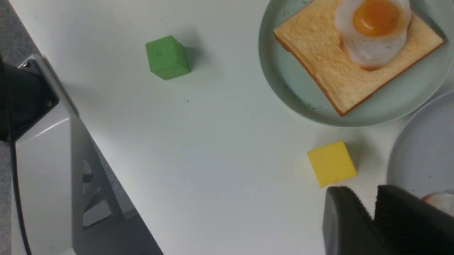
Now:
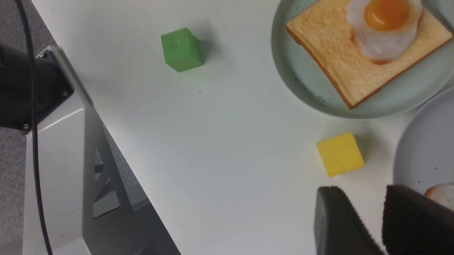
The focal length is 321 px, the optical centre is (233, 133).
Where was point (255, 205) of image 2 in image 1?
[245, 217]
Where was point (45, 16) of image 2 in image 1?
[29, 24]
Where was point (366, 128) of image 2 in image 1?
[358, 135]
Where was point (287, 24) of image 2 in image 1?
[274, 30]
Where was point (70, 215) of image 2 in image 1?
[58, 228]
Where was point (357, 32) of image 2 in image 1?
[346, 38]
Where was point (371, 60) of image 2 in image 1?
[360, 66]
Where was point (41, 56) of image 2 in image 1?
[24, 65]
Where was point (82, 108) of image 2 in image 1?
[67, 118]
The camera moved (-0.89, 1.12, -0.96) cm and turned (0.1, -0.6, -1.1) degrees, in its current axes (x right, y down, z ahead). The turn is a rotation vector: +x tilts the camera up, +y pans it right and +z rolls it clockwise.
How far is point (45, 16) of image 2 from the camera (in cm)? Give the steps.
Match in image 1: (29, 24)
Lens distortion: small
With the camera's turn undone = (29, 24) rotated by (-0.1, 0.6, 1.1) degrees = (36, 21)
Parallax in x = 36 - 45 = -9 px, too small to triangulate
Estimated depth ≈ 48.3 cm
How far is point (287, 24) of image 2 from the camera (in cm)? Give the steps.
Match in image 1: (274, 30)
Lens distortion: small
With the camera's turn undone = (274, 30) rotated by (-0.1, 0.6, 1.1) degrees = (279, 31)
Parallax in x = 279 - 287 = -8 px, too small to triangulate
Estimated depth ≈ 35.2 cm
